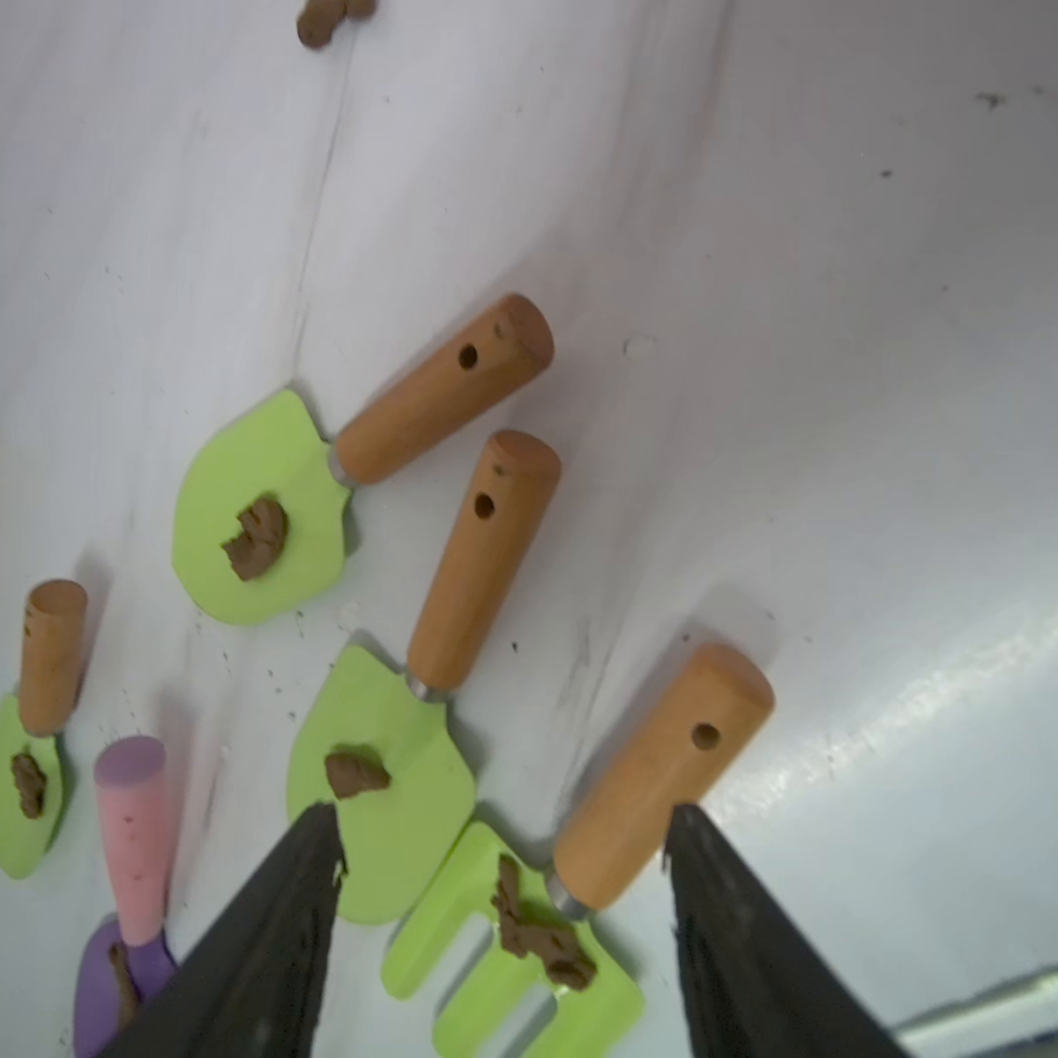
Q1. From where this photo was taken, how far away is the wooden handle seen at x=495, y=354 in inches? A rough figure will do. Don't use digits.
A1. six inches

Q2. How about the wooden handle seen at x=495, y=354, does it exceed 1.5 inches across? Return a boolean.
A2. false

